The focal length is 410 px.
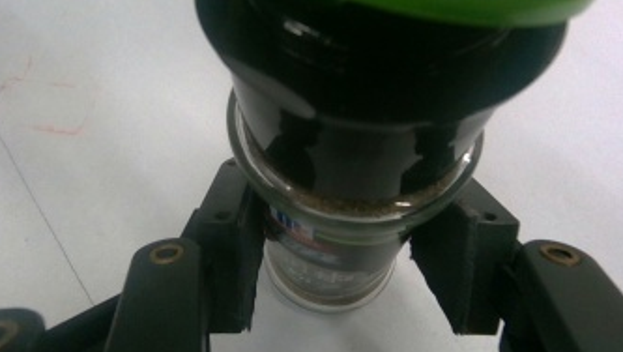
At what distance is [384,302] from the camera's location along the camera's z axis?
129mm

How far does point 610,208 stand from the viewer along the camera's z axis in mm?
146

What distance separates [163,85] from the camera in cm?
16.8

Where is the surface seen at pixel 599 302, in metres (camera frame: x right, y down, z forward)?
(0.039, 0.017, 0.057)

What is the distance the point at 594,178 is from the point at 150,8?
0.202 m

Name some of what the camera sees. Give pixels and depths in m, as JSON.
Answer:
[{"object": "black cap", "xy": [373, 58], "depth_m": 0.040}, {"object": "spice jar", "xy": [330, 263], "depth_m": 0.072}]

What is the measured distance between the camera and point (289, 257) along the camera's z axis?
0.264 feet

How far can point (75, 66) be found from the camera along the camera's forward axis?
0.171 m

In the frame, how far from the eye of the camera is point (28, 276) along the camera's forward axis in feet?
0.424

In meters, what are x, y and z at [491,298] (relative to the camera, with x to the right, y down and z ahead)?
(0.032, 0.022, 0.074)

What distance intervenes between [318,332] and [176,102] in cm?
10.4

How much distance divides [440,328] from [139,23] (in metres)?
0.178

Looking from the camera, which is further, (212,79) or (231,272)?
(212,79)

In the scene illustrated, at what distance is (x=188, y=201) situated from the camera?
14.3 centimetres

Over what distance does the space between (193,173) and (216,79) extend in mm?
45

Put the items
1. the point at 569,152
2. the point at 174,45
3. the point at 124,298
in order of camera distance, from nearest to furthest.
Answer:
the point at 124,298 < the point at 569,152 < the point at 174,45

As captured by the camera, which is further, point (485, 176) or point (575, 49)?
point (575, 49)

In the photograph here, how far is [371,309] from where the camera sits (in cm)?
12.8
